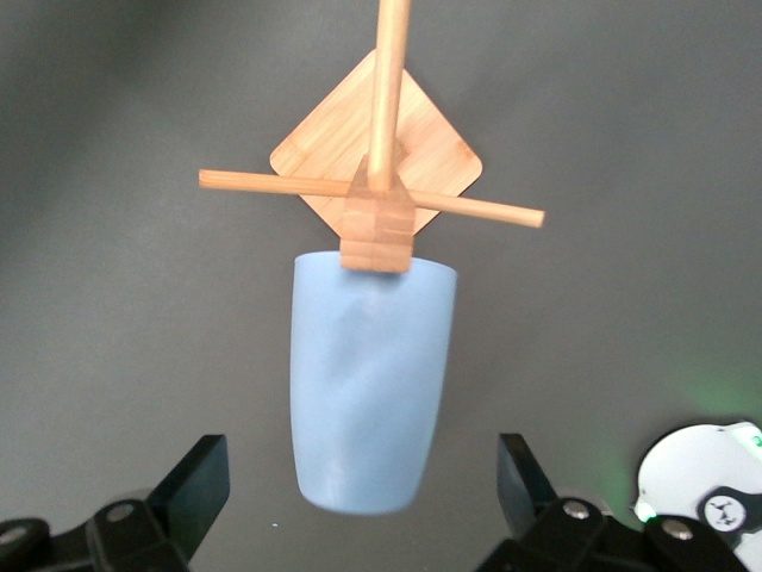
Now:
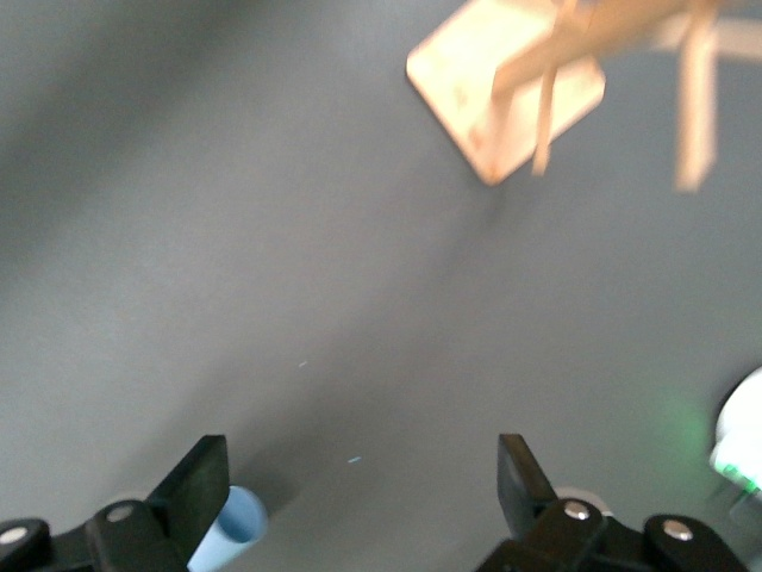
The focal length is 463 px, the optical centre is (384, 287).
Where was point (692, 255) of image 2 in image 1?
[597, 317]
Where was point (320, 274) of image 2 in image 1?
[220, 363]
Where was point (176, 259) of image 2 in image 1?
[81, 359]
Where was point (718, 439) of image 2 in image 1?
[641, 491]
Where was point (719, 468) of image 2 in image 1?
[643, 518]
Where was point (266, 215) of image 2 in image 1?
[158, 313]
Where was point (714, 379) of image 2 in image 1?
[635, 433]
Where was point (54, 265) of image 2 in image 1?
out of view
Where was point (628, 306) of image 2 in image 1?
[535, 371]
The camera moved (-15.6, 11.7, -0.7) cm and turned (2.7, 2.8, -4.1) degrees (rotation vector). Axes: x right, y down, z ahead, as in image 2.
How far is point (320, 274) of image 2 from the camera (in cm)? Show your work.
In image 1: (220, 363)
Lens distortion: small
Corrected for the turn = (220, 363) rotated by (-2.7, -2.8, 4.1) degrees = (187, 374)
Parallax in x = 187 − 320 = -133 px
Pixels from centre = 187 − 384 = -197 px
Depth = (focal length × move right − pixels from centre × move ahead) ÷ parallax = (463 × (-15.6) − (-197) × (-0.7)) ÷ (-133) = (-7222.8 − 137.9) ÷ (-133) = -7360.7 ÷ (-133) = 55.3 cm
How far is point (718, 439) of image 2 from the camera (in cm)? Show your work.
In image 1: (641, 491)
Lens distortion: small
Corrected for the turn = (641, 491) rotated by (-2.7, -2.8, 4.1) degrees = (602, 529)
Parallax in x = 602 − 718 = -116 px
Pixels from centre = 602 − 384 = 218 px
Depth = (focal length × move right − pixels from centre × move ahead) ÷ parallax = (463 × (-15.6) − 218 × (-0.7)) ÷ (-116) = (-7222.8 − (-152.6)) ÷ (-116) = -7070.2 ÷ (-116) = 60.9 cm
